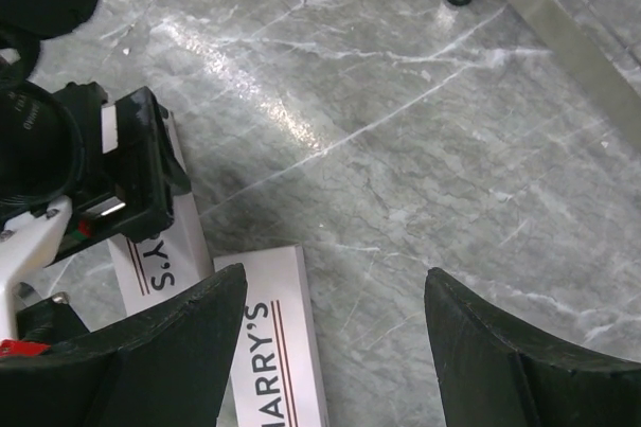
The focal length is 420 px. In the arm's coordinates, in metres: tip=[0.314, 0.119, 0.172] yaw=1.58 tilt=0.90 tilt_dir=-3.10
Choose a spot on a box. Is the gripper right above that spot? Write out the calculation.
Box: pixel (156, 268)
Where the gripper would land: (350, 255)
Offset right in the image ≈ -0.131 m
Offset up in the image ≈ -0.009 m
Image right, in the arm's axes = (cos(yaw), sin(yaw)) = (cos(1.58), sin(1.58)) = (-0.009, 1.000)
Image up, in the arm's axes = (-sin(yaw), cos(yaw)) = (-1.000, -0.009)
Move = offset right × image right + offset up × image up = -0.131 × (-0.009, 1.000) + (-0.009) × (-1.000, -0.009) = (0.010, -0.131) m
Target = tip + move = (0.314, 0.119) + (0.010, -0.131) = (0.324, -0.012) m
Length of the move = √(0.010² + (-0.131)²) = 0.131 m
Lined up (within 0.02 m)? 0.131 ≥ 0.02, so no
